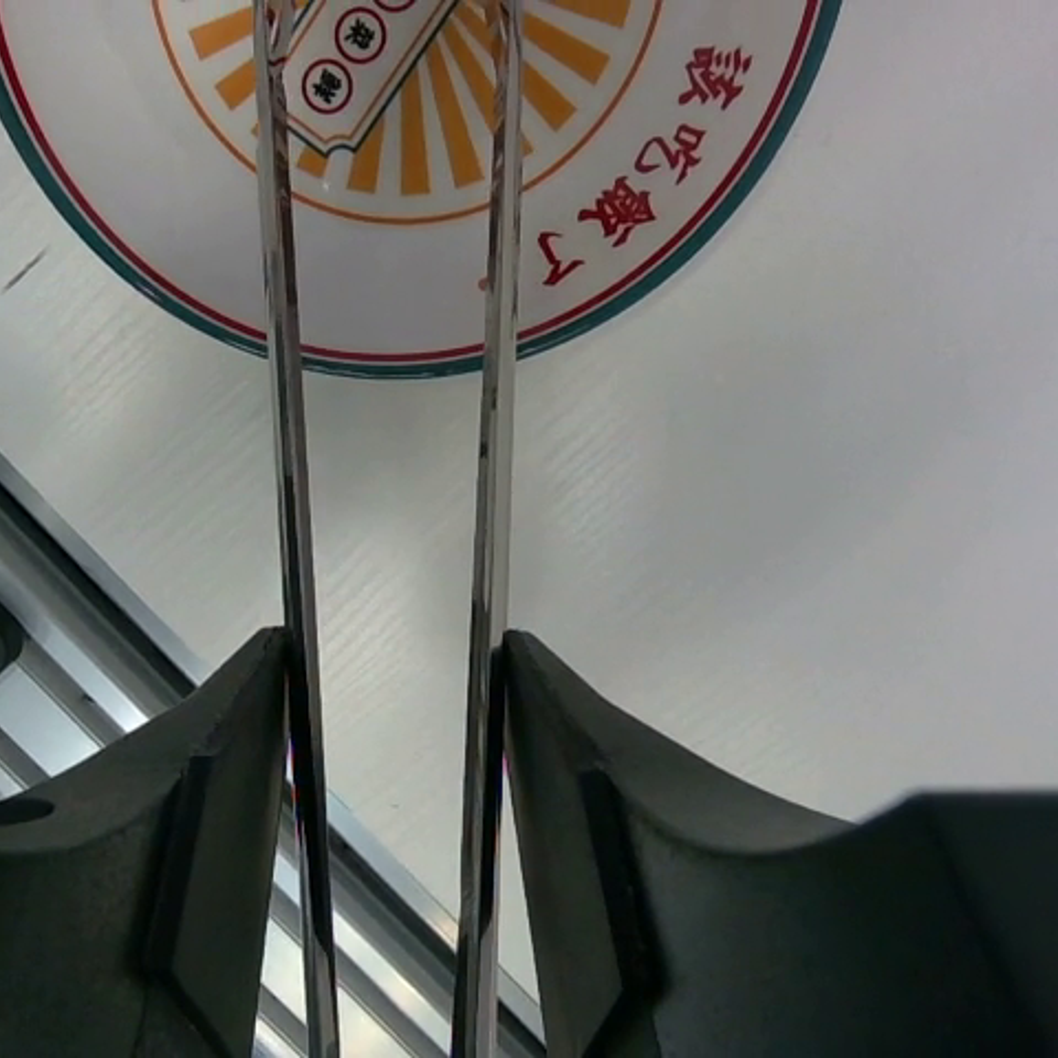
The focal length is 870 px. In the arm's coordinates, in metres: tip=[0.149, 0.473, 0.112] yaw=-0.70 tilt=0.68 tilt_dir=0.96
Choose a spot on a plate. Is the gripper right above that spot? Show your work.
Plate: pixel (664, 104)
Going straight down, the gripper lands at: (423, 542)
Offset right in the picture ≈ 0.058 m
Offset up in the picture ≈ 0.109 m
Picture right, in the arm's axes = (cos(yaw), sin(yaw)) = (cos(-0.70), sin(-0.70)) = (0.765, -0.644)
Picture up, in the arm's axes = (-sin(yaw), cos(yaw)) = (0.644, 0.765)
Move = offset right * picture right + offset up * picture up = 0.058 * (0.765, -0.644) + 0.109 * (0.644, 0.765) = (0.115, 0.046) m
Goal = tip + move = (0.149, 0.473) + (0.115, 0.046) = (0.264, 0.519) m
Distance to move = sqrt(0.115^2 + 0.046^2) = 0.124 m
Lined up (within 0.02 m)? 0.124 >= 0.02, so no
